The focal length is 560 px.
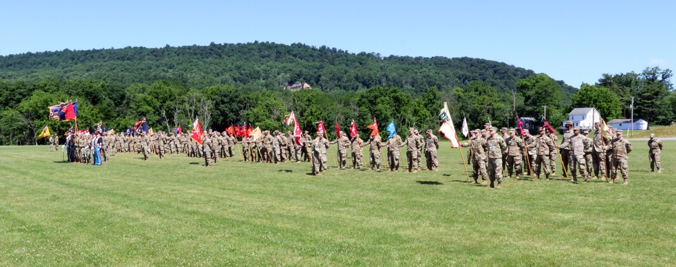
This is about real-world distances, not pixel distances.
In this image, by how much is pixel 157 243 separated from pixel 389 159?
17.7 m

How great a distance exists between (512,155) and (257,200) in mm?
10615

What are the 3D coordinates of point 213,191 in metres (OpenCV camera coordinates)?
(-4.36, 2.03, 19.53)

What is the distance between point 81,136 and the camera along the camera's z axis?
124ft

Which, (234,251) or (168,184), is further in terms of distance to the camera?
(168,184)

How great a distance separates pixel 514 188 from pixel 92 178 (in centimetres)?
1809

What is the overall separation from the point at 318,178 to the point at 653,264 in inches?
614

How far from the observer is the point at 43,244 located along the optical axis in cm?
1163

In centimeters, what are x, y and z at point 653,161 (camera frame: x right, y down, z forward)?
(1398, 126, 2475)

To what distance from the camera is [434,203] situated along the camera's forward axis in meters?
16.1

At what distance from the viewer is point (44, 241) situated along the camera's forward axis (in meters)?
11.9

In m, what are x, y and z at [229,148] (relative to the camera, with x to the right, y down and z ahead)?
(-8.02, 1.10, 41.25)

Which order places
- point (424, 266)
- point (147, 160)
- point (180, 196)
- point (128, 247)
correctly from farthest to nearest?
point (147, 160), point (180, 196), point (128, 247), point (424, 266)

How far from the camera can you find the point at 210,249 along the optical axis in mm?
10992

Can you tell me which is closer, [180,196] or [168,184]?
[180,196]

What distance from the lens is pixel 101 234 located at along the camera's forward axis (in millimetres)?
12484

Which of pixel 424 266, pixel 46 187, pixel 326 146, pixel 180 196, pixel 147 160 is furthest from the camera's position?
pixel 147 160

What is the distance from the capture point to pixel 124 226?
43.8 feet

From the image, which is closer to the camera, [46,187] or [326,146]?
[46,187]

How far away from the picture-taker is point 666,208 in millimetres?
14297

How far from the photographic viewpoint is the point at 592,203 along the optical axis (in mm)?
15492

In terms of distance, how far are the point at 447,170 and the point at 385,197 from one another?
10002 mm

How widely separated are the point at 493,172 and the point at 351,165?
44.8 feet
